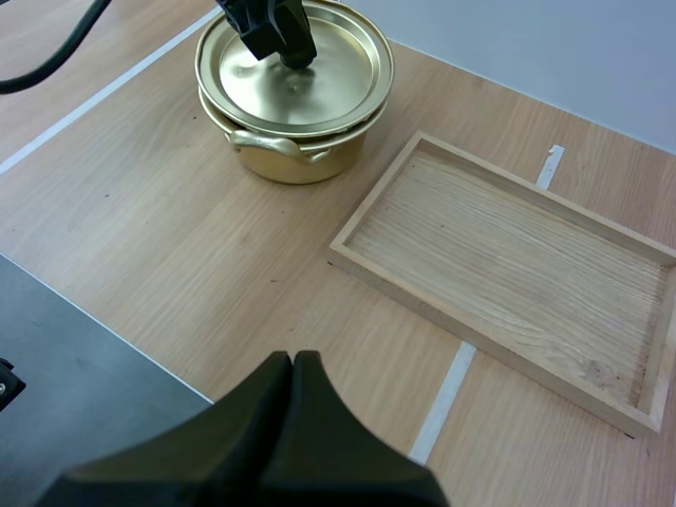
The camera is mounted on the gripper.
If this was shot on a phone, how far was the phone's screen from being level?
roughly 30°
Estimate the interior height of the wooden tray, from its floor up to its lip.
roughly 0.015 meters
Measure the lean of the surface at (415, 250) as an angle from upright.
roughly 90°
